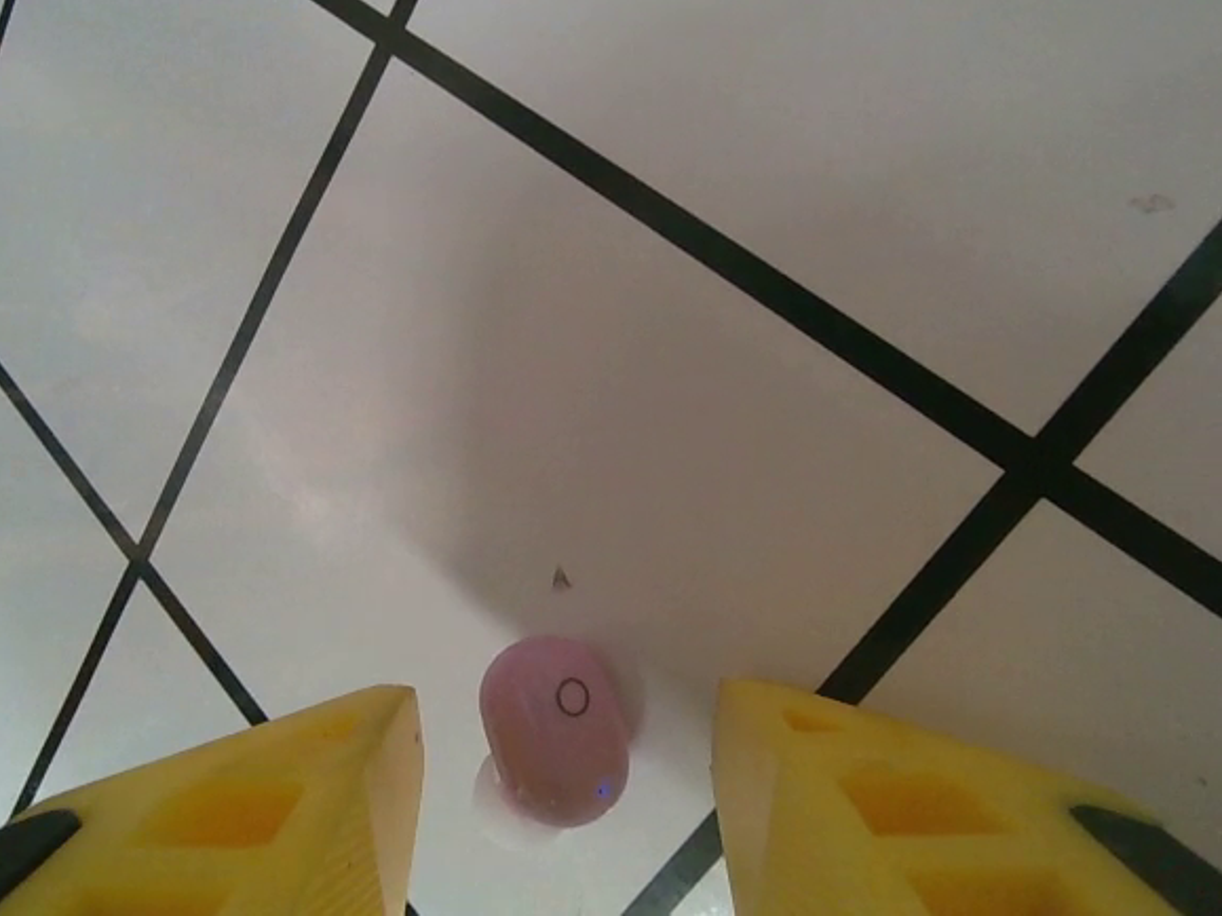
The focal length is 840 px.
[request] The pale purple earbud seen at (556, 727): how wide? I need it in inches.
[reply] 0.6 in
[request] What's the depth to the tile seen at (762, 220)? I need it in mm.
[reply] 92 mm
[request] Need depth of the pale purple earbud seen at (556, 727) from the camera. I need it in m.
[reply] 0.092 m
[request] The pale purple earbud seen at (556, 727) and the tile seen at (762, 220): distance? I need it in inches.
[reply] 2.4 in
